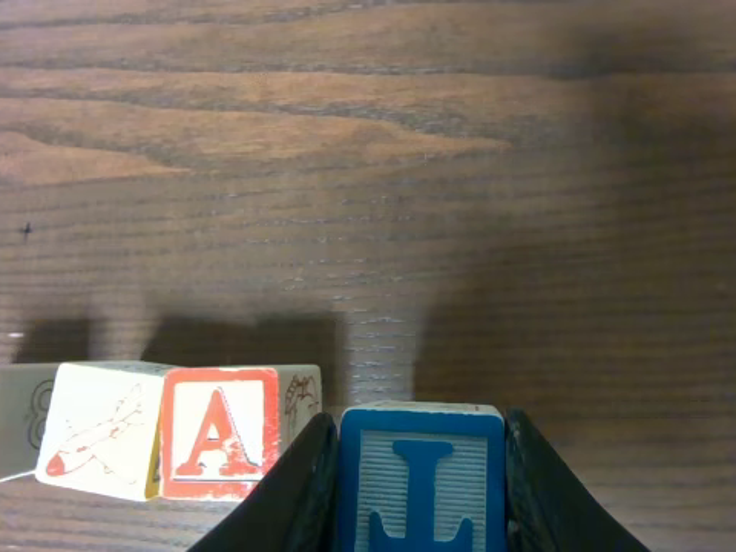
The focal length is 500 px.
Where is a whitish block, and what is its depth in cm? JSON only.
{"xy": [97, 459], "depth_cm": 11.8}
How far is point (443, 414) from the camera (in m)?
0.085
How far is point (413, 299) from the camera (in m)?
0.143
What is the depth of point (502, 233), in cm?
14.2
